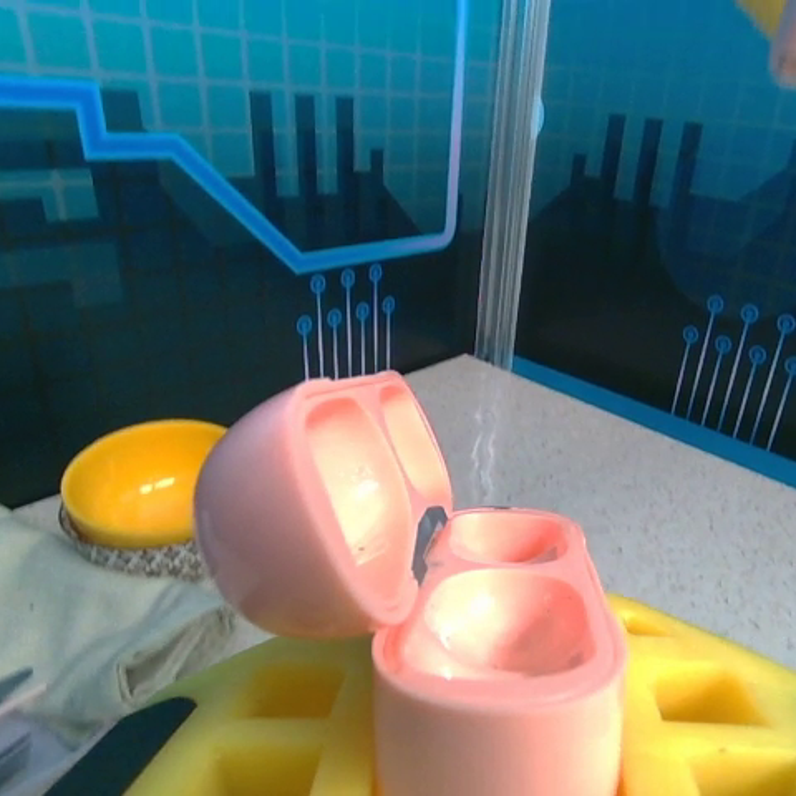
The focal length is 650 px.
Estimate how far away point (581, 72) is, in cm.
68.9
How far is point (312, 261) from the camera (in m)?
0.619
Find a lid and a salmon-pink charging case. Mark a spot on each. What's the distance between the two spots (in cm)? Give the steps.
Lid: at (315, 493), depth ≈ 4.6 cm
Salmon-pink charging case: at (499, 654), depth ≈ 6.0 cm
Difference in the image plane ≈ 2.2 cm
Depth difference = 6.0 − 4.6 = 1.4 cm
Straight-line distance = √(difference in the image plane² + depth difference²) = √(2.2² + 1.4²) = 2.6 cm
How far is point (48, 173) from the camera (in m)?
0.434
